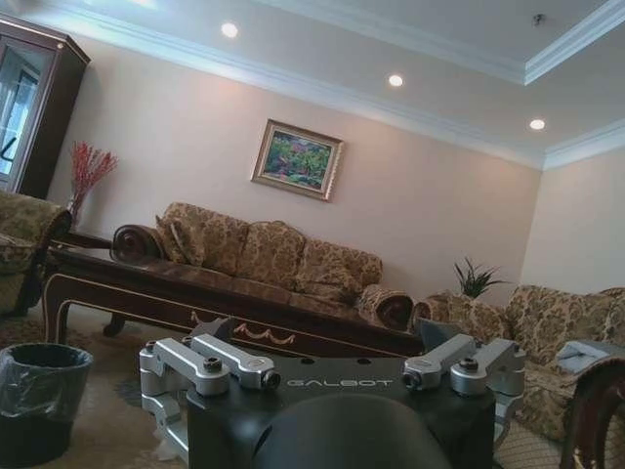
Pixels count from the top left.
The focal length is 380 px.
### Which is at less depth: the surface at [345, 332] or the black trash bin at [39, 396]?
The black trash bin at [39, 396].

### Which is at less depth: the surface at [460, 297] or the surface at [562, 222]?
The surface at [460, 297].

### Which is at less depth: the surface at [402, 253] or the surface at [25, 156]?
The surface at [25, 156].

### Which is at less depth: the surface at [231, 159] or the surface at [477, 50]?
The surface at [477, 50].

